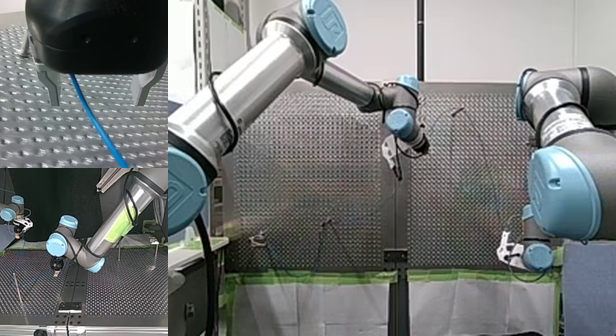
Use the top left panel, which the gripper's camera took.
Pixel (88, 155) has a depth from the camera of 207 millimetres.
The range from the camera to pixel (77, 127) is 233 millimetres.
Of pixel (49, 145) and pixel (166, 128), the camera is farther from pixel (166, 128).
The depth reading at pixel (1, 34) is 357 millimetres.
